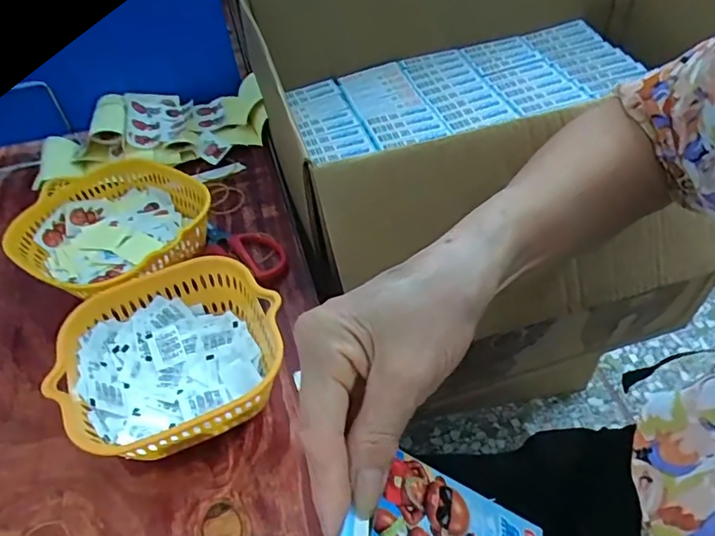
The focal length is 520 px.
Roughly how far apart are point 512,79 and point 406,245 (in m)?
0.378

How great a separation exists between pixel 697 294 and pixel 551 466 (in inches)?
17.05

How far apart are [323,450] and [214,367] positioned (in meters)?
0.192

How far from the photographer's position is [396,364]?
0.216 m

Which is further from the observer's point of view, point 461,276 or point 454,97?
point 454,97

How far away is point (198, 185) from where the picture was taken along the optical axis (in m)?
0.472

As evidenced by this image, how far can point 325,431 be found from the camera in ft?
0.702

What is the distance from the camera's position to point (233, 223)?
518 mm

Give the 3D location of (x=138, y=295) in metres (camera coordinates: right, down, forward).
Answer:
(-0.163, 0.021, 0.391)

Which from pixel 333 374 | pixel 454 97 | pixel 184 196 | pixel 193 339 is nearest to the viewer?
pixel 333 374

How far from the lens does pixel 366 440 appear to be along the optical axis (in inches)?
8.47

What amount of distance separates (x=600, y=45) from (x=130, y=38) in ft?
2.142

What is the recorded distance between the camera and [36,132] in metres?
0.630

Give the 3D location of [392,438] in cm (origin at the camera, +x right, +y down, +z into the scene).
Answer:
(1.4, 7.0, 21.6)

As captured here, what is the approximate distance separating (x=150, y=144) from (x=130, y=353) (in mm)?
276

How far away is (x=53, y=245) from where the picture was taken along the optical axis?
46.9 centimetres

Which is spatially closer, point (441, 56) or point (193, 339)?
point (193, 339)

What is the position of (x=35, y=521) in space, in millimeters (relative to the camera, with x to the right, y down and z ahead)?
(-204, 161, 332)

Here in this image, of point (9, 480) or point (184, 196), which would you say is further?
point (184, 196)

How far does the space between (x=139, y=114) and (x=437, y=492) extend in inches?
21.28

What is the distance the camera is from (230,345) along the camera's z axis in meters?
0.395

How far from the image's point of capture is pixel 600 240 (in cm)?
32.9

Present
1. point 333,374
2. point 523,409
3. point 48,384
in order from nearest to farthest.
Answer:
1. point 333,374
2. point 48,384
3. point 523,409
